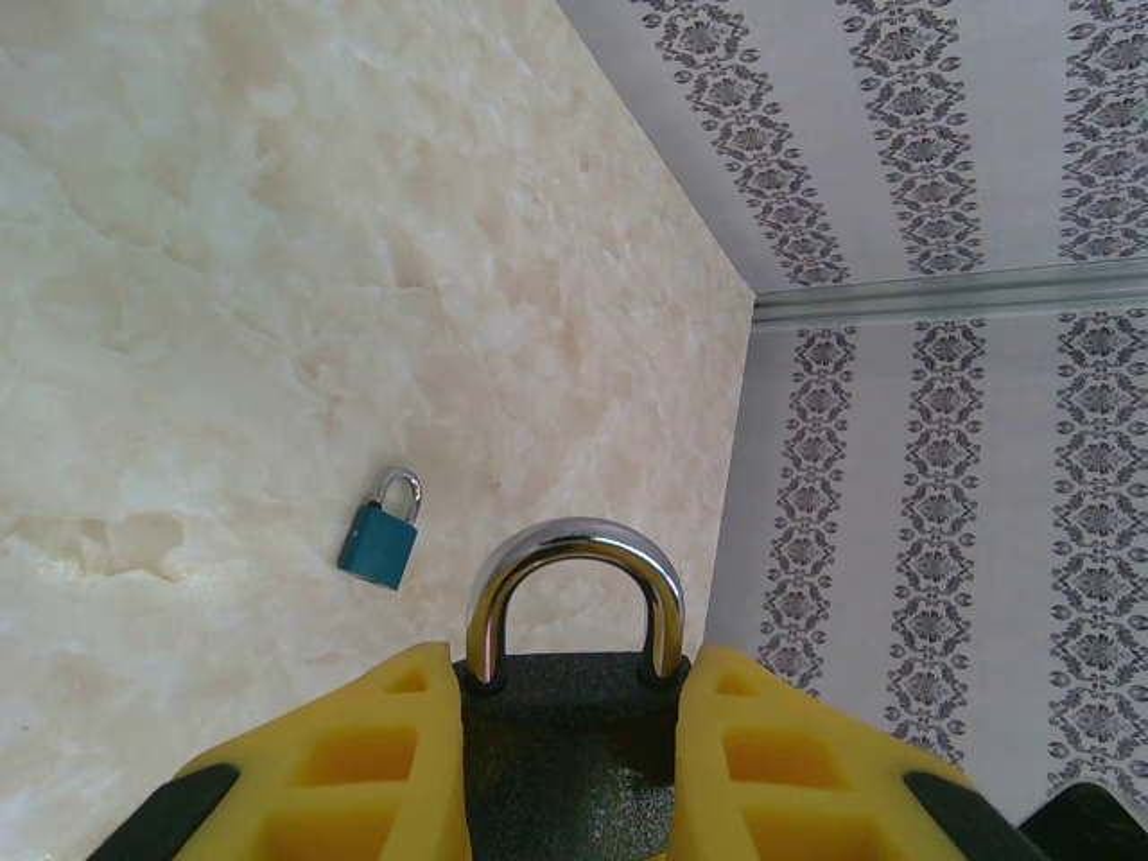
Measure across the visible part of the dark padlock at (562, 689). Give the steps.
Real span: about 2.5 cm
Edges: (461, 689), (680, 689)
Span in the image = 680 - 461 = 219 px
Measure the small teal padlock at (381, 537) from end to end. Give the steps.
Real span: about 6.1 cm
Edges: (366, 578), (406, 471)
Span in the image = sqrt((406 - 366)^2 + (578 - 471)^2) = 114 px
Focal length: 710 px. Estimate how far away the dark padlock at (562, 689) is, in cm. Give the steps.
Depth = focal length * real span / span in the image = 710 * 2.5 / 219 = 8.1 cm
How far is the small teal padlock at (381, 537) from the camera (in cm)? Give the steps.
Depth = focal length * real span / span in the image = 710 * 6.1 / 114 = 38.0 cm
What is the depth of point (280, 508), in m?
0.329
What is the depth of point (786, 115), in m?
0.598
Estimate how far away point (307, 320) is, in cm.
33.9
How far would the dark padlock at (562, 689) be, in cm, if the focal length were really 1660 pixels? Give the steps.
Depth = focal length * real span / span in the image = 1660 * 2.5 / 219 = 18.9 cm
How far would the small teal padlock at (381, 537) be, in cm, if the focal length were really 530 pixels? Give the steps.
Depth = focal length * real span / span in the image = 530 * 6.1 / 114 = 28.4 cm
